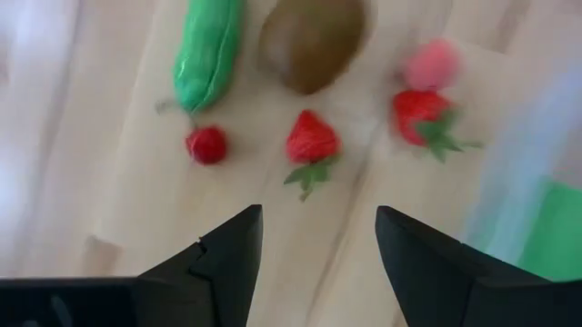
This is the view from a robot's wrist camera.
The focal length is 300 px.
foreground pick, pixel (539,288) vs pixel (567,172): pixel (539,288)
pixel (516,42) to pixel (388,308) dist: 7.5 inches
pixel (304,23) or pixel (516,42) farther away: pixel (516,42)
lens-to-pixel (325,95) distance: 7.5 inches
